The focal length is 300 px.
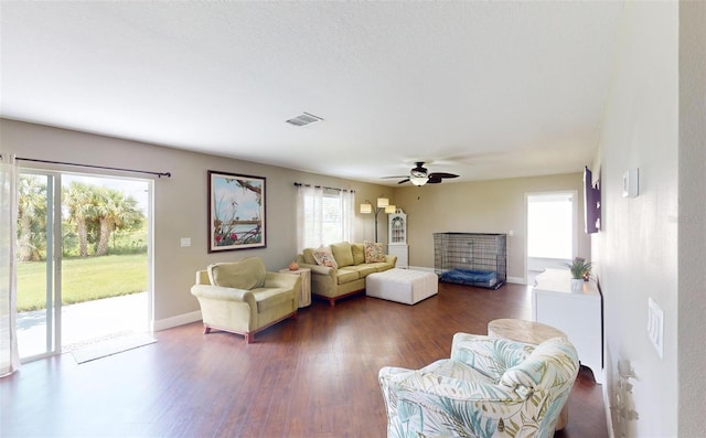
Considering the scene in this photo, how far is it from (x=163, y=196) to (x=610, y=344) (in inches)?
196

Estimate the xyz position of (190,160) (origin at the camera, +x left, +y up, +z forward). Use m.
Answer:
(2.38, 0.86, 4.41)

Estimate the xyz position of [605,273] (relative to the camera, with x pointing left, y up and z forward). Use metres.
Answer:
(-2.25, -0.48, 2.69)

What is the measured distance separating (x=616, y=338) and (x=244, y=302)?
136 inches

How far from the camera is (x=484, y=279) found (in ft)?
21.2

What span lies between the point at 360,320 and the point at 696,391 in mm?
4018

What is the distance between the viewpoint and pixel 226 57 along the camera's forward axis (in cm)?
188

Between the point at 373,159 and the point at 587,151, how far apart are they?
3072mm

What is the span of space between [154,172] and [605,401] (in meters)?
5.37

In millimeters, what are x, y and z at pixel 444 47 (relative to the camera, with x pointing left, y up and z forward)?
(-533, 1001, 1765)

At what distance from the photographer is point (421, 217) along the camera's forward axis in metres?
8.46

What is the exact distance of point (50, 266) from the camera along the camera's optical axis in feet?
10.9

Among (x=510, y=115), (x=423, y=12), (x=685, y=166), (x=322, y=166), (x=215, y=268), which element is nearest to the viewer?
(x=685, y=166)

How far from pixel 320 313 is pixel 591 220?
12.3ft

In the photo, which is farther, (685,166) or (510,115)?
(510,115)

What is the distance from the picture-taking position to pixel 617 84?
1.82 meters

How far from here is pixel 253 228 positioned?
517cm

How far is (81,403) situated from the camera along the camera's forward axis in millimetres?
2461

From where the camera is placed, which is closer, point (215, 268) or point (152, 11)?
point (152, 11)

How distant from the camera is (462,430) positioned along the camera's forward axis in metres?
1.30

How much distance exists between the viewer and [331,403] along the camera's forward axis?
245 centimetres

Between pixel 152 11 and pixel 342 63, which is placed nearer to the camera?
pixel 152 11

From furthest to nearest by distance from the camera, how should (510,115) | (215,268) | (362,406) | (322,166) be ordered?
1. (322,166)
2. (215,268)
3. (510,115)
4. (362,406)
